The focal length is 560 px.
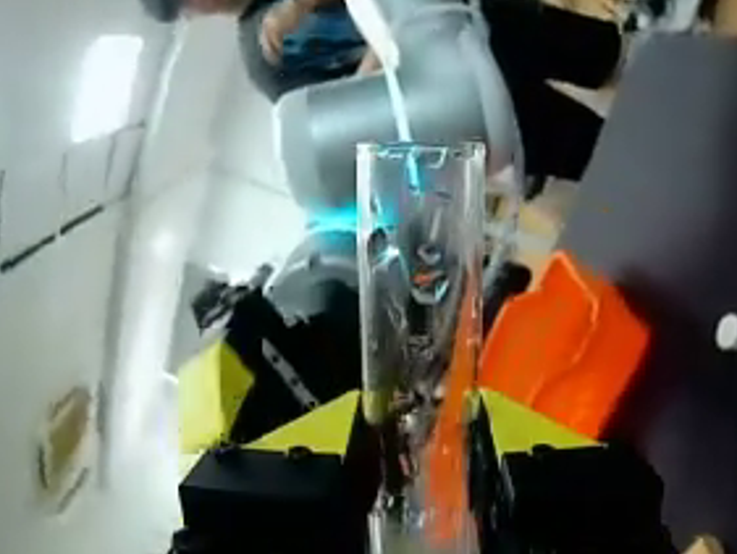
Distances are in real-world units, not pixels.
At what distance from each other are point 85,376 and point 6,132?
2.42m

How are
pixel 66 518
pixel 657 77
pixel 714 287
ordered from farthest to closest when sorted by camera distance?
pixel 66 518 > pixel 657 77 > pixel 714 287

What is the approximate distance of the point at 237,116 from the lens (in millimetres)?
4967

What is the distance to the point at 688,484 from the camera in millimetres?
324

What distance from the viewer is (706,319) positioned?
0.36m

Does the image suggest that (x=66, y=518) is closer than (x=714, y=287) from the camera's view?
No

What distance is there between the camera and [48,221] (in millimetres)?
2776

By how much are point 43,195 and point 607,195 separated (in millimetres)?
2905

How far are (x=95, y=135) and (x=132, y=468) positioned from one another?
366.6 cm

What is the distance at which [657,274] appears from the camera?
450 mm

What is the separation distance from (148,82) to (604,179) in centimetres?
357.2

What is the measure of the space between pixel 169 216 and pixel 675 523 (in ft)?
15.52

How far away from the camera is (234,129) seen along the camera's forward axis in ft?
16.46

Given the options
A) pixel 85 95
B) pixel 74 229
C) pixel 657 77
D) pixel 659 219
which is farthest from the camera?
pixel 74 229

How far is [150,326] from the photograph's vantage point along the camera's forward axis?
5.07 m

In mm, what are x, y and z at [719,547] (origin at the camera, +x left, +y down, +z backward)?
(-208, 179, -266)

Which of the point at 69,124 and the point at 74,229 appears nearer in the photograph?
the point at 69,124

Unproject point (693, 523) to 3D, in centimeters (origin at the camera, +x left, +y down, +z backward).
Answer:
(-20.9, 17.5, -30.1)

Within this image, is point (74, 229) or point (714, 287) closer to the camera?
point (714, 287)

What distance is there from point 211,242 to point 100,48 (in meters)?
3.05

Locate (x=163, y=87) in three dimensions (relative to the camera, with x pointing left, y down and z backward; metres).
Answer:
(1.450, -1.262, -3.539)

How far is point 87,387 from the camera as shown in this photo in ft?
13.41

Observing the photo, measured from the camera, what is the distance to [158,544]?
14.606ft
